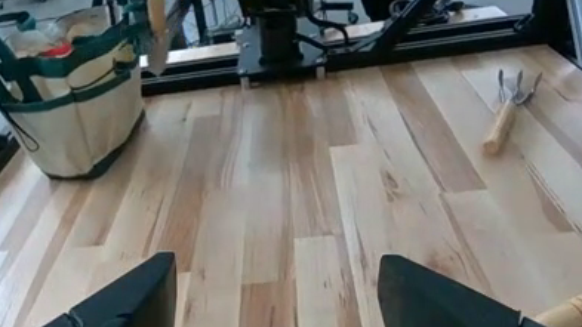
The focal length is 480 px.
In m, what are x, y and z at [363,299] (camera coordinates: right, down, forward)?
(0.053, 0.101, 0.355)

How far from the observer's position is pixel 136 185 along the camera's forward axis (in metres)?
0.514

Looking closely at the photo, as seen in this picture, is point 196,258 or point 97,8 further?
point 97,8

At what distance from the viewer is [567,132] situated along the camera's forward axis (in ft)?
1.698

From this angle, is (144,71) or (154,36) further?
(144,71)

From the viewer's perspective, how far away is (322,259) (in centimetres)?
39.4

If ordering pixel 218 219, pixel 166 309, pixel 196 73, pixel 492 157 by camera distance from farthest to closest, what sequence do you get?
pixel 196 73
pixel 492 157
pixel 218 219
pixel 166 309

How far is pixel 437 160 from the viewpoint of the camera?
498 millimetres

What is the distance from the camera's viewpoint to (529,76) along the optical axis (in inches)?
24.92

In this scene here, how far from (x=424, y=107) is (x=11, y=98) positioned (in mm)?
462

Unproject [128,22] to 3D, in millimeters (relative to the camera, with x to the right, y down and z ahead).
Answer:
(-185, -159, 538)

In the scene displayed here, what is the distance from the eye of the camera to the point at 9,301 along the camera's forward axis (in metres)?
0.383

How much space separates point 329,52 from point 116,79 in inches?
12.54

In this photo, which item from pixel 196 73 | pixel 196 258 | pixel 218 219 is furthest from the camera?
pixel 196 73

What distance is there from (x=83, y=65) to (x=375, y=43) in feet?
1.311

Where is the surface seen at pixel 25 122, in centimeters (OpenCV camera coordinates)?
(-27.9, -4.4, 48.2)

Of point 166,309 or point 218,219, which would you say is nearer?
point 166,309

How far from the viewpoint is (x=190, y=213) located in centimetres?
46.4

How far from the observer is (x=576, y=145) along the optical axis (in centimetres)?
49.5

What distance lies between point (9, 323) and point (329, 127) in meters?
0.389

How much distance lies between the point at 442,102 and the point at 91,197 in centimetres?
42.3

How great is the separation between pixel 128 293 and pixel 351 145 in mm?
471

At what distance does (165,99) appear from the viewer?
698mm
